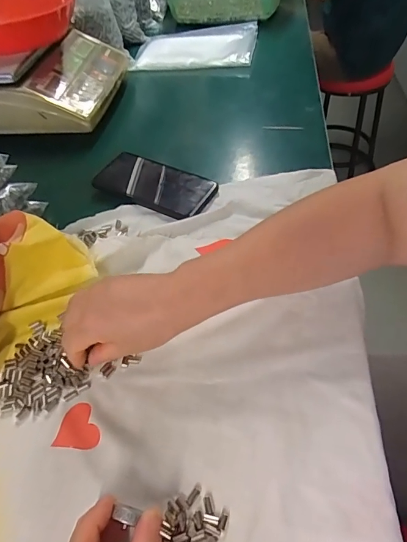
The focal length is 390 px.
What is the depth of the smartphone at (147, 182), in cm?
52.3
